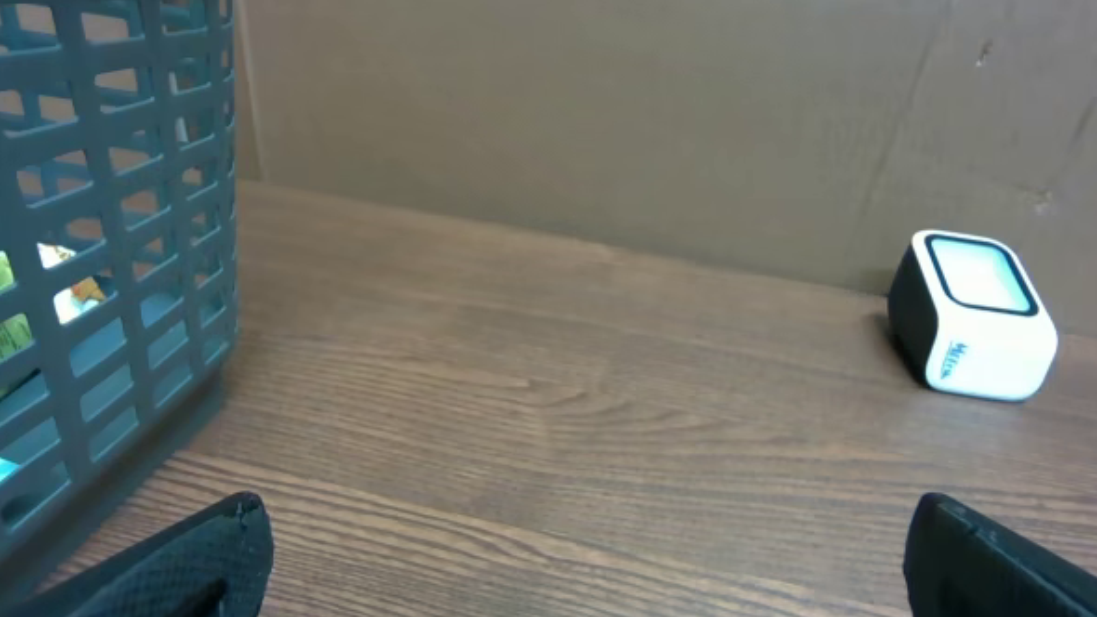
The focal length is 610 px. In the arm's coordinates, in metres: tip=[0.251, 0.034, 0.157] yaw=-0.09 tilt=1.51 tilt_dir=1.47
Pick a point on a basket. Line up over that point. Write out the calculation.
Basket: at (110, 257)
Going straight down, the gripper lands: below the image
Offset right in the image: about -0.177 m
Offset up in the image: about 0.146 m
Image right, in the arm's axes = (cos(yaw), sin(yaw)) = (cos(-0.09), sin(-0.09)) = (0.996, -0.090)
Image up, in the arm's axes = (-sin(yaw), cos(yaw)) = (0.090, 0.996)
Move = offset right * image right + offset up * image up = -0.177 * (0.996, -0.090) + 0.146 * (0.090, 0.996) = (-0.163, 0.161) m
New position = tip + move = (0.251, 0.034) + (-0.163, 0.161) = (0.088, 0.195) m
Length of the move = sqrt((-0.163)^2 + 0.161^2) = 0.229 m
Lined up before moving (within 0.02 m)? 0.229 >= 0.02, so no
